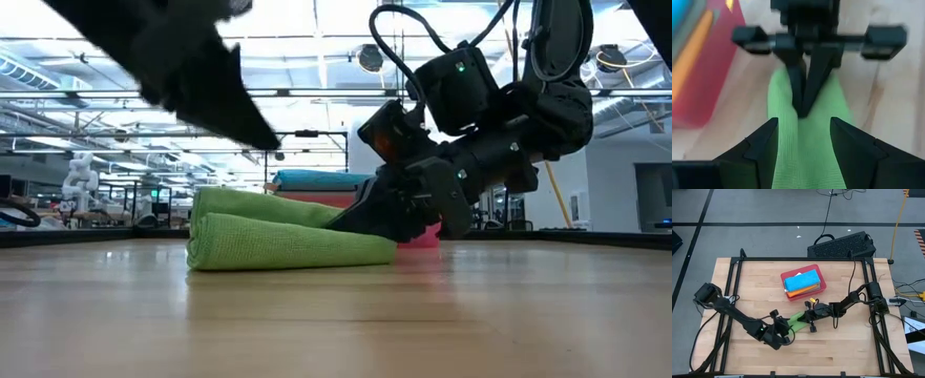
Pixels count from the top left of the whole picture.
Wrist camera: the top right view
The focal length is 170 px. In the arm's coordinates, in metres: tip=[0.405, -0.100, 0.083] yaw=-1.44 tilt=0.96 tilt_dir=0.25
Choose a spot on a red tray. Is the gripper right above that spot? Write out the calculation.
Red tray: pixel (699, 106)
Where the gripper would land: (812, 158)
Gap right in the image ≈ -0.145 m
Gap up in the image ≈ 0.072 m
Image right, in the arm's axes = (cos(yaw), sin(yaw)) = (cos(-1.44), sin(-1.44)) = (0.130, -0.991)
Image up, in the arm's axes = (-sin(yaw), cos(yaw)) = (0.991, 0.130)
Move = gap right × image right + gap up × image up = -0.145 × (0.130, -0.991) + 0.072 × (0.991, 0.130) = (0.053, 0.153) m
Goal = tip + move = (0.405, -0.100) + (0.053, 0.153) = (0.458, 0.053) m
Length of the move = √(0.053² + 0.153²) = 0.162 m
Lined up (within 0.02 m)? 0.162 ≥ 0.02, so no
